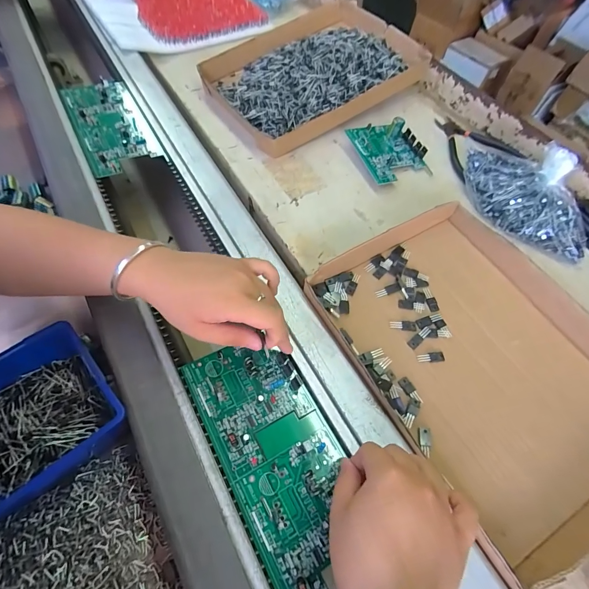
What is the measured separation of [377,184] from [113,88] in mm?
461

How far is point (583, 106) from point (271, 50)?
7.718ft

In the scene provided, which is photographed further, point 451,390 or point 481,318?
point 481,318

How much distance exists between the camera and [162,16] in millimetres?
730

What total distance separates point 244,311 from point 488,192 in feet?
1.250

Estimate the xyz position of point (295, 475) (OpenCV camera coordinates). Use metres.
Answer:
(0.001, 0.150, 0.280)

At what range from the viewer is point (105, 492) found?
0.292 meters

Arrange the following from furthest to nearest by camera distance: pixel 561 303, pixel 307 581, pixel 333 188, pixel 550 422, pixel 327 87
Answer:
pixel 327 87 → pixel 333 188 → pixel 561 303 → pixel 550 422 → pixel 307 581

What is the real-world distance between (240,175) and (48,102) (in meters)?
0.300

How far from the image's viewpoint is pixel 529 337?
364 mm

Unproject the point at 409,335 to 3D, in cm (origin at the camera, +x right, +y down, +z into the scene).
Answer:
(12.2, 4.3, 36.0)

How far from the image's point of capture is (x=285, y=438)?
295mm

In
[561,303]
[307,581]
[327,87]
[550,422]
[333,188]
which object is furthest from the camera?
[327,87]

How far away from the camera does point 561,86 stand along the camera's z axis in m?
2.100

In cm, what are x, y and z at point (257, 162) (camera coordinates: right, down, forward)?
(-5.5, -19.4, 49.9)

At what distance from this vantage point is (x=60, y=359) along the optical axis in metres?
0.326

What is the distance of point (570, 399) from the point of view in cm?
33.6

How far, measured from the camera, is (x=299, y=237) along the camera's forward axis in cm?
42.6

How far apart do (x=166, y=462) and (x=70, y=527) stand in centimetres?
9.8

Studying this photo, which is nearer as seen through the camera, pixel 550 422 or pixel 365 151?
pixel 550 422

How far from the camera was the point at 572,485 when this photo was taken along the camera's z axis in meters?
0.300

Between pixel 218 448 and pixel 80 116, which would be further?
pixel 80 116

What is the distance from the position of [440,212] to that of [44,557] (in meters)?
0.503
